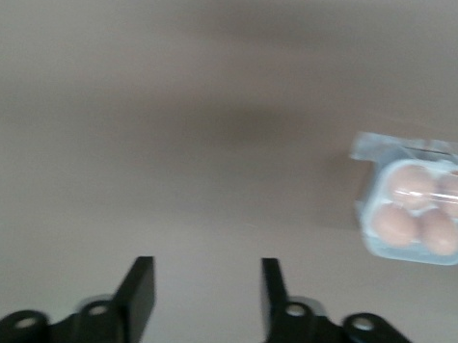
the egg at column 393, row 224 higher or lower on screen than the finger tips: Higher.
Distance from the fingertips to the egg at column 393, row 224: 25.7 cm.
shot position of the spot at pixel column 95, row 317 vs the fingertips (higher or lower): Lower.
